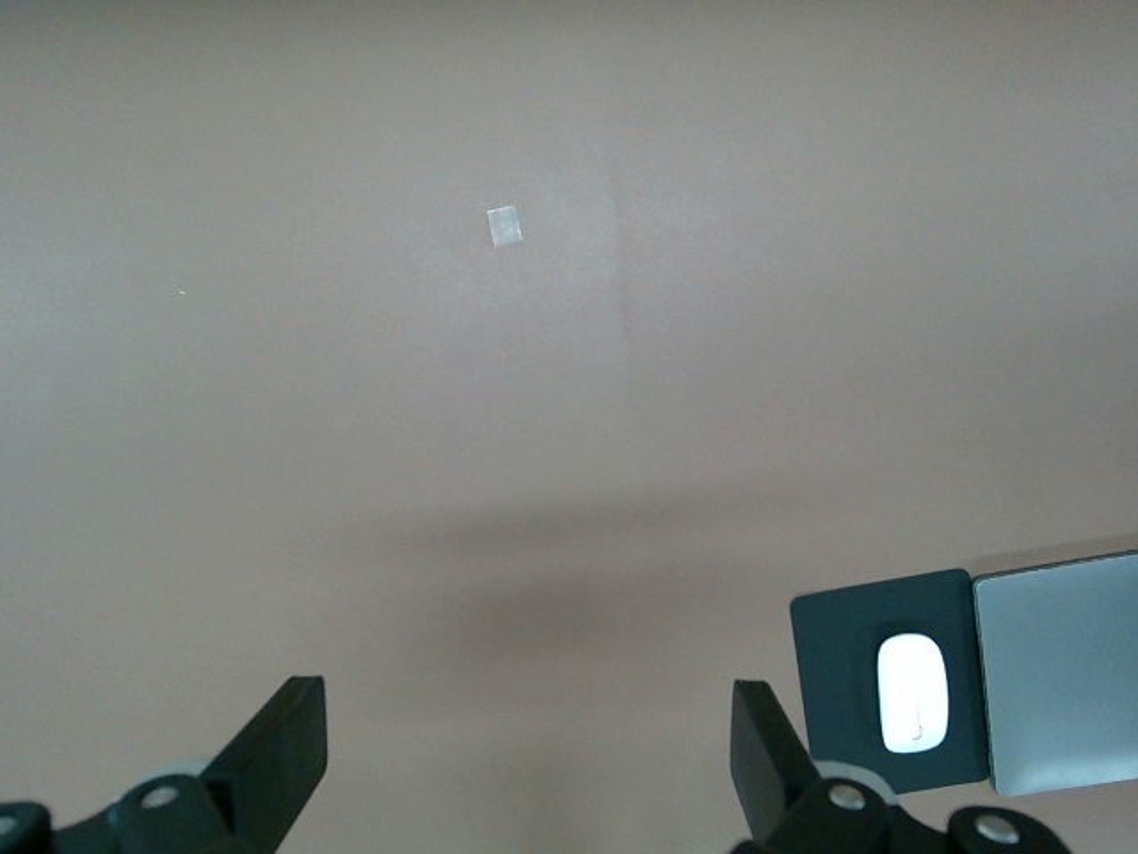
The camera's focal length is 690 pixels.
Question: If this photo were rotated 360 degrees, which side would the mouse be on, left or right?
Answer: right

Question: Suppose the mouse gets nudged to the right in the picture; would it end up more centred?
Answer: no

